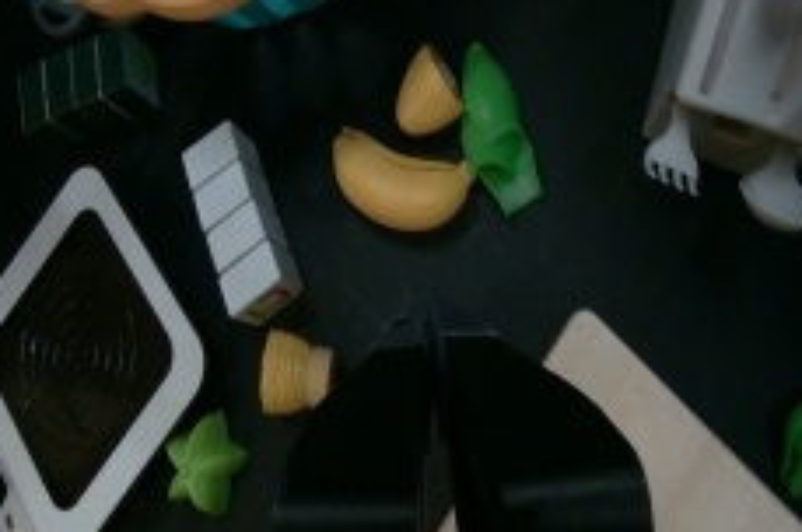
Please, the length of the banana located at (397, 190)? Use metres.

I'd say 0.080 metres.

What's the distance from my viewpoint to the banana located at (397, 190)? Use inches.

Somewhere near 12.7 inches.

